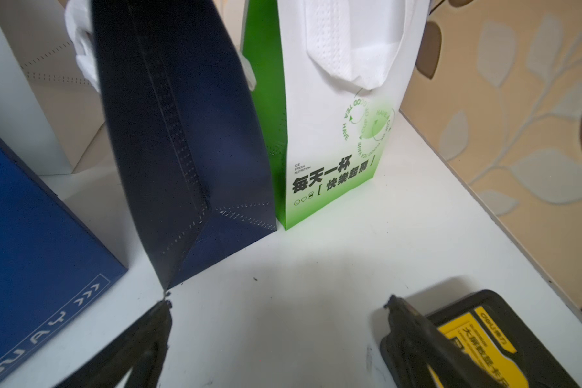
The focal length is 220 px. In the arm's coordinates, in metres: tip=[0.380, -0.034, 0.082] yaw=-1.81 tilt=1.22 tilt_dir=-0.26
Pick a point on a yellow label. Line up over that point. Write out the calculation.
Yellow label: at (479, 310)
Spot straight below the gripper: (274, 348)
Offset right in the picture ≈ 0.137 m
Offset up in the picture ≈ 0.017 m
Picture right, in the arm's axes = (cos(yaw), sin(yaw)) = (cos(-1.81), sin(-1.81)) = (-0.237, -0.972)
Picture up, in the arm's axes = (-sin(yaw), cos(yaw)) = (0.972, -0.237)
Move = offset right · picture right + offset up · picture up = 0.137 · (-0.237, -0.972) + 0.017 · (0.972, -0.237) = (-0.016, -0.137) m
Target = tip + move = (0.380, -0.034) + (-0.016, -0.137) = (0.364, -0.171) m
Distance to move = √((-0.016)² + (-0.137)²) = 0.138 m
Lined up already (within 0.02 m)? 0.138 ≥ 0.02, so no
